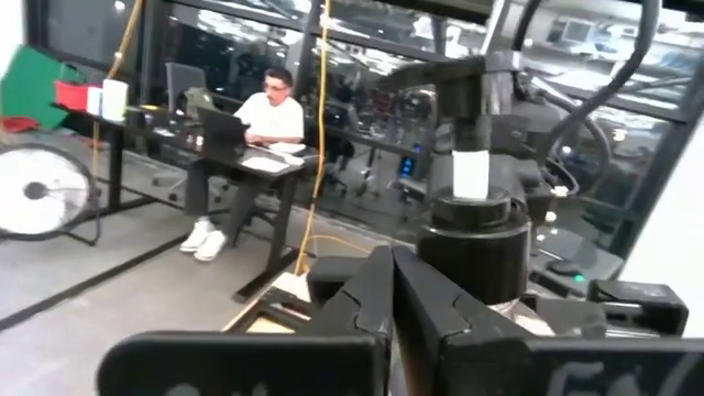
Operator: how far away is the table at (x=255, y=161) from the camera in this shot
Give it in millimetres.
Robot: ~1999 mm
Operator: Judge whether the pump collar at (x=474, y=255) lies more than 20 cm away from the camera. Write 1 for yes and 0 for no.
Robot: 0
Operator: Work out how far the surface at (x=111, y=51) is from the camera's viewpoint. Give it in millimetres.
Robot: ~3666 mm
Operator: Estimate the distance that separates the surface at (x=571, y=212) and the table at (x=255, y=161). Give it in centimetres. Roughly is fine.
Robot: ~278 cm
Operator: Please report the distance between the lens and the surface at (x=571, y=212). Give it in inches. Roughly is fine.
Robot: ~125 in
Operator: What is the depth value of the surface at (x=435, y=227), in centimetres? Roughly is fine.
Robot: ~11 cm
